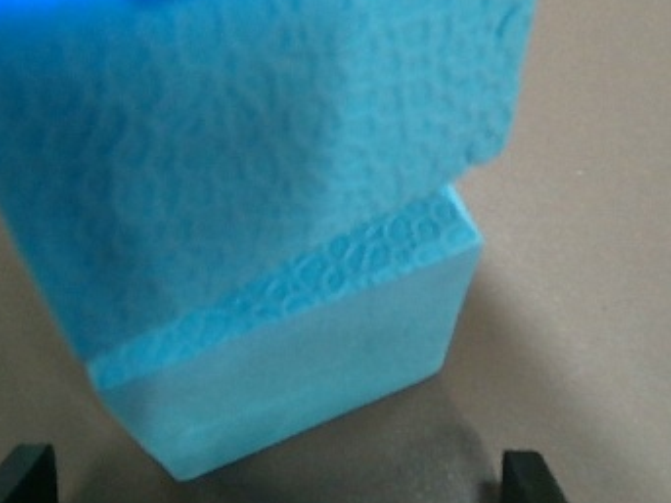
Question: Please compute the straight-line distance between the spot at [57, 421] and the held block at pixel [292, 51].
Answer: 11.9 cm.

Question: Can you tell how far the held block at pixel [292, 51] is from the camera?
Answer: 7.2 cm.

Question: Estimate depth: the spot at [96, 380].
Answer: 10.2 cm.

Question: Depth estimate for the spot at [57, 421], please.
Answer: 16.2 cm.

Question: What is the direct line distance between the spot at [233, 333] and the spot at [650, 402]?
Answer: 10.4 cm.

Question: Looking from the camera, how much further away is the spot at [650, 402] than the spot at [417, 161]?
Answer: 7.2 cm.

